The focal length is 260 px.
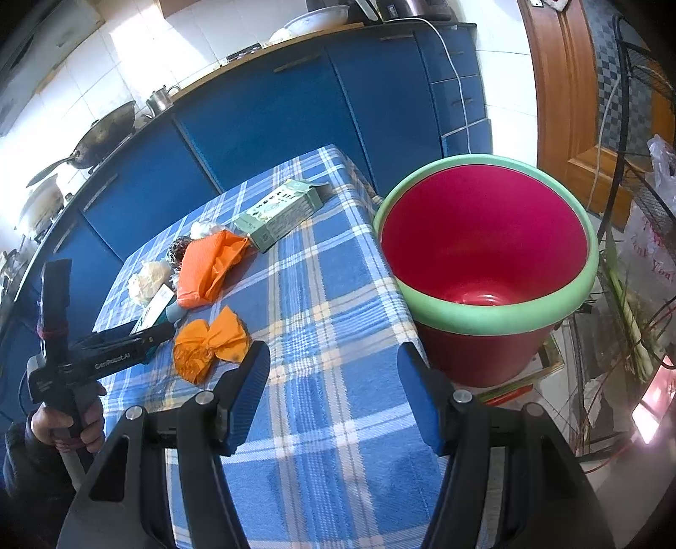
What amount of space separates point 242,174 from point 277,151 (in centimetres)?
11.9

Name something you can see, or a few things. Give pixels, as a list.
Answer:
- counter [282,52]
- wok [105,135]

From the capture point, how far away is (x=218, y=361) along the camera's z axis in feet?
0.595

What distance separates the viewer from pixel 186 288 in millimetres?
226

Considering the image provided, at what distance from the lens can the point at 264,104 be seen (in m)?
0.561

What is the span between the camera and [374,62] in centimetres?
60.3

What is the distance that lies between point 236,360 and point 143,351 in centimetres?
8.9

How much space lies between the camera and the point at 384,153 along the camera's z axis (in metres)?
0.828

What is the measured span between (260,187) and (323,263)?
24.5cm

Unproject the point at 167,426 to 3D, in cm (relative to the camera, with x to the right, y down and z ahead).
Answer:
(-5.5, 4.9, 6.2)

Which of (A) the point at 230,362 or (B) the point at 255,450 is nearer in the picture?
(B) the point at 255,450

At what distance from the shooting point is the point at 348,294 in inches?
7.04

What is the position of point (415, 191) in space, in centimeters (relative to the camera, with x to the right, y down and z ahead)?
(10.1, -11.0, 30.3)

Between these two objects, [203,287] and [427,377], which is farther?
[203,287]

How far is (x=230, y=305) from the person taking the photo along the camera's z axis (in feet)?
0.724

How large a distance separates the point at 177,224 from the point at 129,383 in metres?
0.350

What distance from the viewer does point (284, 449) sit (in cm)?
12.3

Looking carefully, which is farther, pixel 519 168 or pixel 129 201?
pixel 129 201
